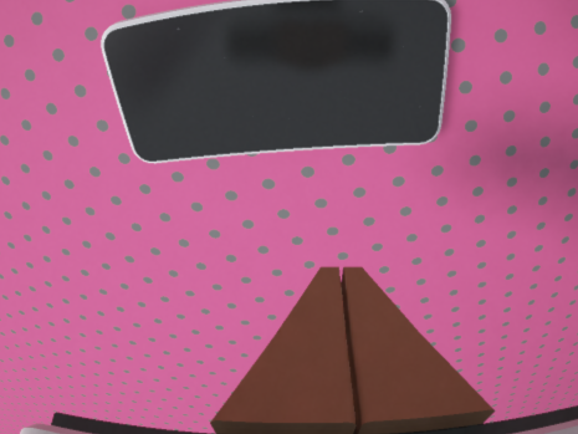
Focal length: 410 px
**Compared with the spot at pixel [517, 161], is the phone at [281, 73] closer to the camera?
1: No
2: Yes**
2: Yes

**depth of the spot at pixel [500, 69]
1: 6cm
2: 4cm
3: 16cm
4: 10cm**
3: 16cm

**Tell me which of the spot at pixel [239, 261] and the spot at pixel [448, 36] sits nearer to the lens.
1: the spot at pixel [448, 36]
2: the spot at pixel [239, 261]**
1: the spot at pixel [448, 36]

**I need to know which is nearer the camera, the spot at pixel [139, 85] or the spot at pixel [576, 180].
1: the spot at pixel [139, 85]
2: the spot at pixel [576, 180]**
1: the spot at pixel [139, 85]

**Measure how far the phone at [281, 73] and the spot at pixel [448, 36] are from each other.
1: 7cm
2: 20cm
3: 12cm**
1: 7cm

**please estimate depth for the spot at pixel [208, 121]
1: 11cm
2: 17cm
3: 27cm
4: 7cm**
2: 17cm

